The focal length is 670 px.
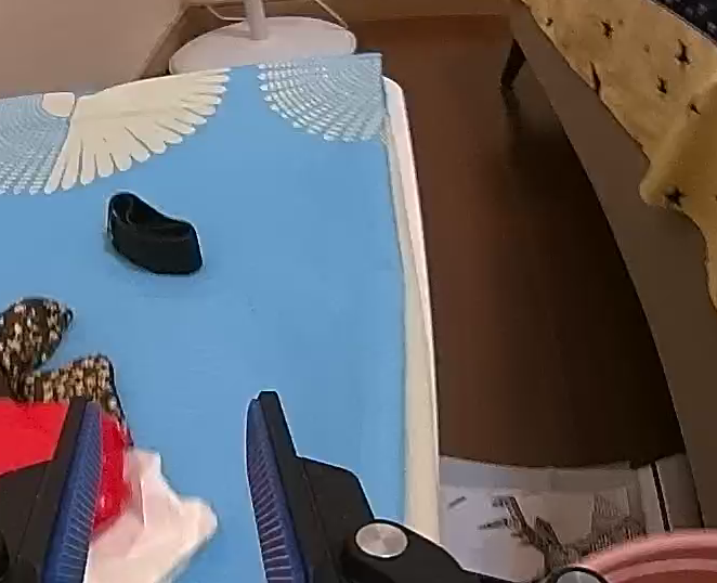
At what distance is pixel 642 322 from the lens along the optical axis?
78.5cm

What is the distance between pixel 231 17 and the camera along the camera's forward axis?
1424 millimetres

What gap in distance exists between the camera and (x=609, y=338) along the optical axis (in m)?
0.78

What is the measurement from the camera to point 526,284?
860mm

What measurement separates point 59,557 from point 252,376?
8.71 inches

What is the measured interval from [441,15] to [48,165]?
49.77 inches

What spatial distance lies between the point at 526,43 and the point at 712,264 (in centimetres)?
66.5

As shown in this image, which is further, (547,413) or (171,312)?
(547,413)

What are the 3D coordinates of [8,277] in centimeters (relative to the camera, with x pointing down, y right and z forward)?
(-0.7, -20.7, 35.7)

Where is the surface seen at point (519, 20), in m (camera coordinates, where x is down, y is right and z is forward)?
(-0.435, 0.289, 1.026)

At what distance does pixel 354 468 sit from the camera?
252 millimetres

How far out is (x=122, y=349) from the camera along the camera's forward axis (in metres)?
0.31

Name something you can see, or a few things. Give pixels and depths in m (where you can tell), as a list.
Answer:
- white wrapper (141, 575): 0.214 m
- black band (154, 234)
- red plastic bag (11, 456)

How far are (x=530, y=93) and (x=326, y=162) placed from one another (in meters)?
0.93

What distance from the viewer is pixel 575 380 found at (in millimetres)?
737

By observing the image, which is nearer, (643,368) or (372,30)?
(643,368)

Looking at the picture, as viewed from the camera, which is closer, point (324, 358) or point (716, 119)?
point (324, 358)

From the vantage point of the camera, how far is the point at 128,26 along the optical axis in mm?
1129
